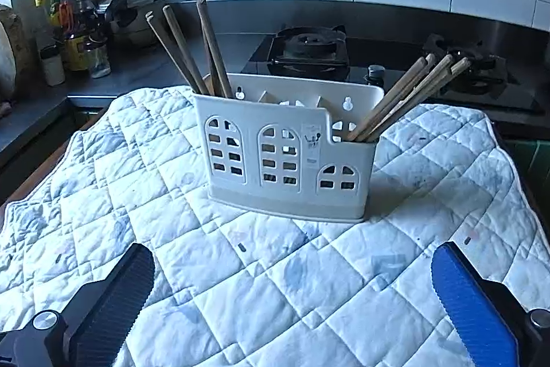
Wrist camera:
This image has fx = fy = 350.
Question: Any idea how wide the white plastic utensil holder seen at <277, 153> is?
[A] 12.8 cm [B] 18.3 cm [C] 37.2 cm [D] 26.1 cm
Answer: B

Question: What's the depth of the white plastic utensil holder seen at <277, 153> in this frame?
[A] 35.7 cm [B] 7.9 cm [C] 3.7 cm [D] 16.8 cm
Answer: A

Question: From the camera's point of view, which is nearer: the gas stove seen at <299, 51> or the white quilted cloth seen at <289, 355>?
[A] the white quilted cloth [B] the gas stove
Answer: A

